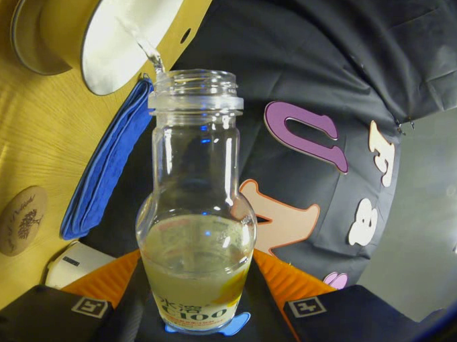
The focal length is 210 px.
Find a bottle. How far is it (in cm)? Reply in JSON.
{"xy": [195, 214], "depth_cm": 8.9}
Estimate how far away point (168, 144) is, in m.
0.089
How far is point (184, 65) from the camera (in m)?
0.614
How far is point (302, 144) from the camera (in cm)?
64.8
